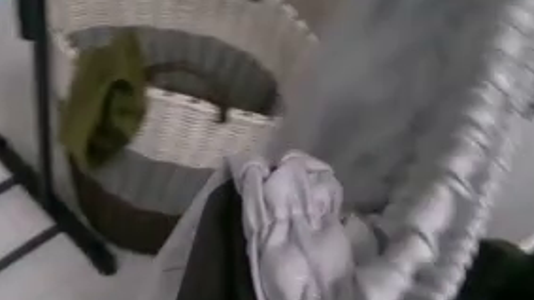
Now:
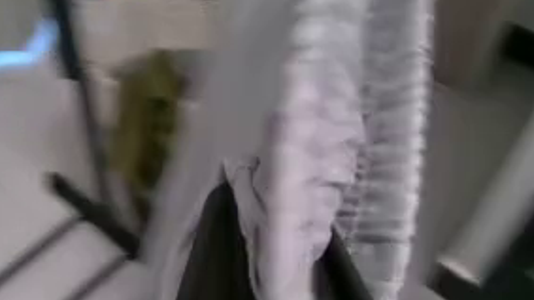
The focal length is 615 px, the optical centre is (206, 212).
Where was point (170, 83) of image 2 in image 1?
[140, 67]
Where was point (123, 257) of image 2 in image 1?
[53, 228]
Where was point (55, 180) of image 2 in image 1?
out of view
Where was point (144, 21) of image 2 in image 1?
out of view
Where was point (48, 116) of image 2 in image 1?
out of view
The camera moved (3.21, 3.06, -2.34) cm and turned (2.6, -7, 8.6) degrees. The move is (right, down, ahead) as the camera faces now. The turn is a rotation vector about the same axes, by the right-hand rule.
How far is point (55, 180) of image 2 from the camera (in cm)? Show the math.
Match in image 1: out of view, so can't triangulate
Depth ~ 134.7 cm
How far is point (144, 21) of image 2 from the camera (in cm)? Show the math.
Match in image 1: out of view, so can't triangulate
Depth ~ 111.0 cm
